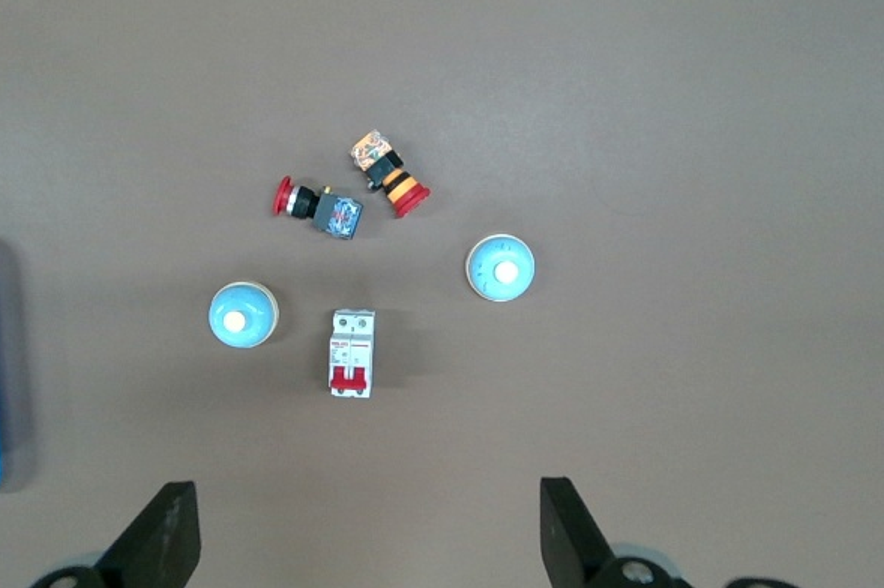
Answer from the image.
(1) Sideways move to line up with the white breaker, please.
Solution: Approximately 34 millimetres to the left.
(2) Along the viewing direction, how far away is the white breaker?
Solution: 506 millimetres.
